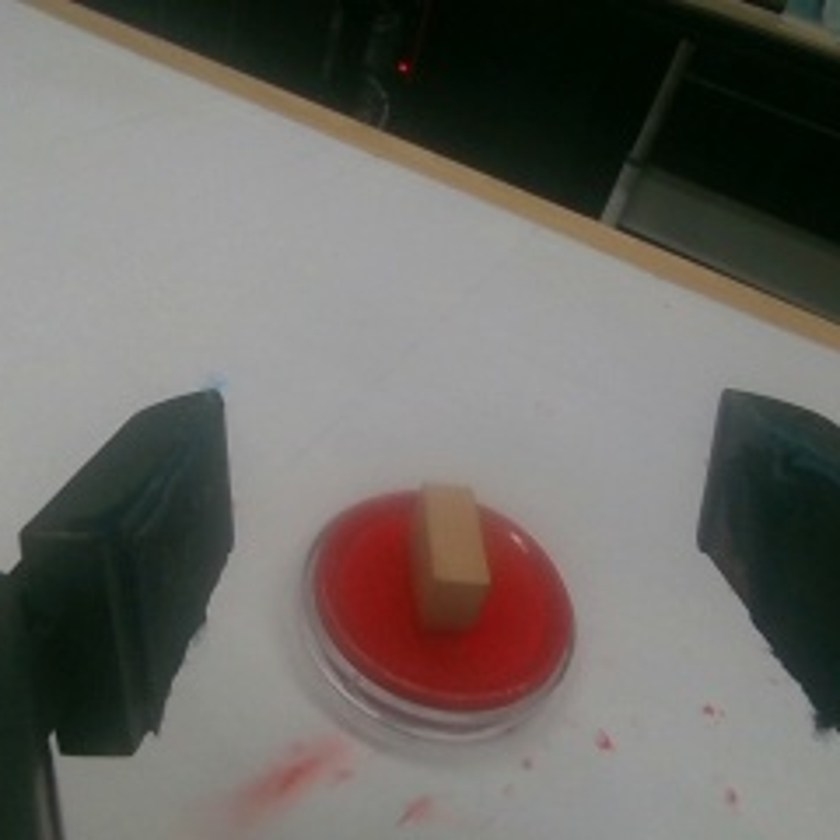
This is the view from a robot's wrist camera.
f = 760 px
Set the gripper width for the small tan wooden block: how wide is it (mm)? Answer: 17
How far is the small tan wooden block from where the picture was taken (mm)? Answer: 200
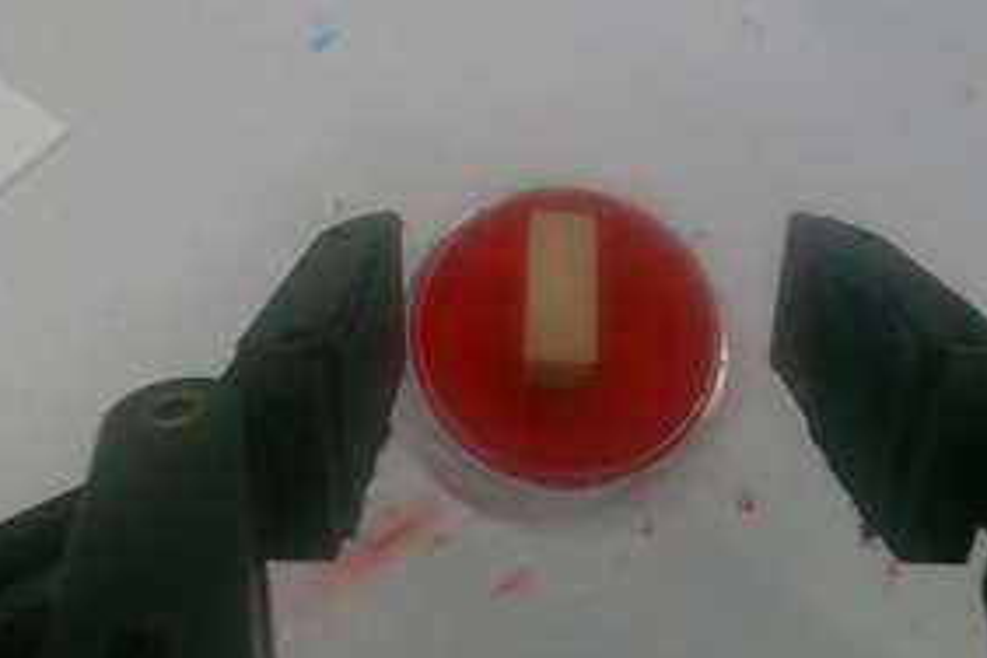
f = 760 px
Set the gripper width for the small wooden stamp block: how wide is it (mm)? Answer: 15
How far is the small wooden stamp block from where the picture was taken (mm)? Answer: 165
